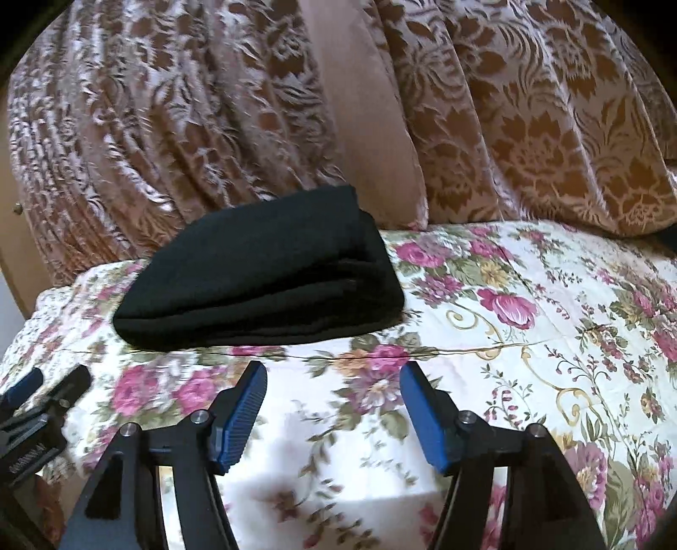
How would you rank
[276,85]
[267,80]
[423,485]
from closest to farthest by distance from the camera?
[423,485] < [267,80] < [276,85]

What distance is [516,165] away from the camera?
1.139 feet

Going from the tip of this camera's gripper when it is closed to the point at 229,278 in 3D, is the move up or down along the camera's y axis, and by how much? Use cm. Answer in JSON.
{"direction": "up", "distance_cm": 5.0}

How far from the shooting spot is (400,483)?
113mm

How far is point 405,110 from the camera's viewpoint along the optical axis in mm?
304

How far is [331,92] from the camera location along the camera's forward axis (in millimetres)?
266

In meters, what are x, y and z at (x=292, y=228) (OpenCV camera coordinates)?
(-0.039, -0.062, 0.243)

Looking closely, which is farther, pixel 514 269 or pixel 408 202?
pixel 408 202

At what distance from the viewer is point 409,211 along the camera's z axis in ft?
1.203

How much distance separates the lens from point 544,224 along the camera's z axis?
1.183ft

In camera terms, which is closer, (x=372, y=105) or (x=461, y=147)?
(x=372, y=105)

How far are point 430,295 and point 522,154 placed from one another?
35.0cm

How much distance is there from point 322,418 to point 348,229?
0.476 feet

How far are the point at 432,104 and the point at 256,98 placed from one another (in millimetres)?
253

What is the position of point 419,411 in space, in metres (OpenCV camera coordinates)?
(0.033, 0.045, 0.088)

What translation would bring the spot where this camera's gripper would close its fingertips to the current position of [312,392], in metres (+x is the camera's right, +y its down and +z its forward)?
(-0.016, 0.034, 0.047)

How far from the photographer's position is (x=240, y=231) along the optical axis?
0.889 feet

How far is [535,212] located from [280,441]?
576 mm

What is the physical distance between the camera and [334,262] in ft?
0.635

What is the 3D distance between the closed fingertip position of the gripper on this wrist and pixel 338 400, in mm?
54

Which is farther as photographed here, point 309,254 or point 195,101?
point 195,101

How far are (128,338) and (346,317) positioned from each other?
9.43 inches

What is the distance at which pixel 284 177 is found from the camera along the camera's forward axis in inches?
14.44

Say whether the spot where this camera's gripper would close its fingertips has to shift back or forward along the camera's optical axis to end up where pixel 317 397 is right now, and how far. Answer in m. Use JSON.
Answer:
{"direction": "forward", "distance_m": 0.043}

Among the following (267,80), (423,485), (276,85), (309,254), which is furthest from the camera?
(276,85)

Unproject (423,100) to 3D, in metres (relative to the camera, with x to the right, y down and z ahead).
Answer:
(0.133, -0.283, 0.287)

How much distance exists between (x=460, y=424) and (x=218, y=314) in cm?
19.7
